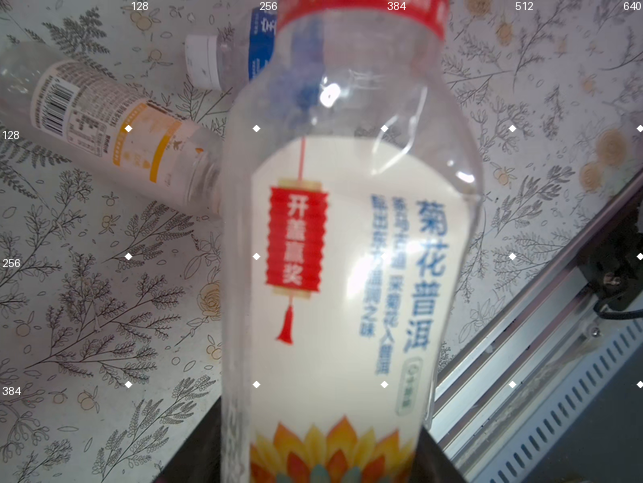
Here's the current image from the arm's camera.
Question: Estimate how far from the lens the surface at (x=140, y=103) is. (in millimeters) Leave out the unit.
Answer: 165

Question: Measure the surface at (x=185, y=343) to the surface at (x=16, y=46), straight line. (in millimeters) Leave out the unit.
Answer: 207

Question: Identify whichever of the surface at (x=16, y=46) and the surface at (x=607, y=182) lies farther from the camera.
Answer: surface at (x=607, y=182)

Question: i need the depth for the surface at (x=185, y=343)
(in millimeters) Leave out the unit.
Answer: 212

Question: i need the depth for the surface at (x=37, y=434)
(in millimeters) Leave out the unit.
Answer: 188

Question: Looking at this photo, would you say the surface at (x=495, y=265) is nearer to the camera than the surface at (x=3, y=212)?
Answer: Nope

